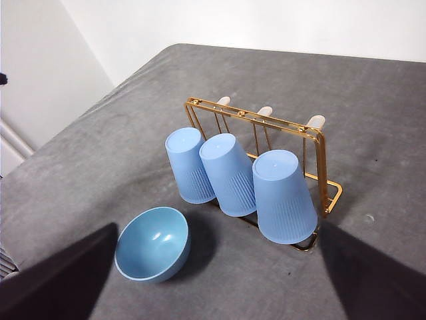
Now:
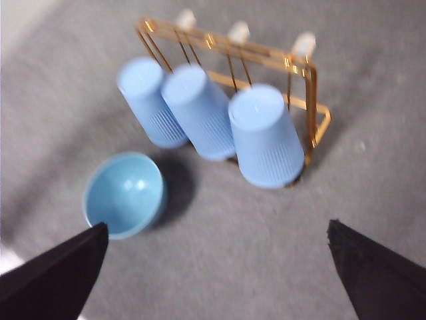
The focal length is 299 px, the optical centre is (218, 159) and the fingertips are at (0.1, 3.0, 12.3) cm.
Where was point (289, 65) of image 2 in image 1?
[303, 132]
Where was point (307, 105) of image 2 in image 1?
[318, 169]
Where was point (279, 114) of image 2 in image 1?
[294, 170]
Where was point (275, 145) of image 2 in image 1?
[290, 197]
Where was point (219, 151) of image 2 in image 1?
[242, 209]
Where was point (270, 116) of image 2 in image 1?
[286, 171]
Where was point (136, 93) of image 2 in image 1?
[178, 153]
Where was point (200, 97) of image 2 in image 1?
[230, 156]
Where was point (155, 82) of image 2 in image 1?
[195, 144]
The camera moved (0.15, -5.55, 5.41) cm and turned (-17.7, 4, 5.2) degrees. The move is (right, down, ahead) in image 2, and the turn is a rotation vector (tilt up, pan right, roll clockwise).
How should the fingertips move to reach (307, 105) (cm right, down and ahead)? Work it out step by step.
In image 1: (318, 169)
Lens distortion: small
With the camera's turn undone = (318, 169) rotated by (17.7, -4, -5.2) degrees = (295, 67)
Parallax in y = 67 - 105 = -38 px
Pixels from centre = 67 - 159 = -92 px
Depth = (focal length * move down - pixels from centre * move ahead) / parallax = (299 * (-5.55) - (-92) * 5.41) / (-38) = (-1659.45 - (-497.72)) / (-38) = -1161.73 / (-38) = 30.6 cm
Right of the camera = (x - centre x) * depth / focal length = (307 - 218) * 30.6 / 299 = 9.1 cm
Down from the camera = (y - centre y) * depth / focal length = (105 - 159) * 30.6 / 299 = -5.5 cm
Offset = (right, down, depth) - fingertips = (9.1, -5.5, 30.6) - (0.1, 3.0, 12.3) = (9.0, -8.5, 18.3) cm
Between the fingers? no
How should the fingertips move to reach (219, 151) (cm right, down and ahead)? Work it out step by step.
In image 1: (242, 209)
Lens distortion: small
With the camera's turn undone = (242, 209) rotated by (17.7, -4, -5.2) degrees = (221, 115)
Parallax in y = 115 - 151 = -36 px
Pixels from centre = 115 - 159 = -44 px
Depth = (focal length * move down - pixels from centre * move ahead) / parallax = (299 * (-5.55) - (-44) * 5.41) / (-36) = (-1659.45 - (-238.04)) / (-36) = -1421.41 / (-36) = 39.5 cm
Right of the camera = (x - centre x) * depth / focal length = (219 - 218) * 39.5 / 299 = 0.1 cm
Down from the camera = (y - centre y) * depth / focal length = (151 - 159) * 39.5 / 299 = -1.1 cm
Offset = (right, down, depth) - fingertips = (0.1, -1.1, 39.5) - (0.1, 3.0, 12.3) = (0.0, -4.1, 27.2) cm
Between the fingers? no
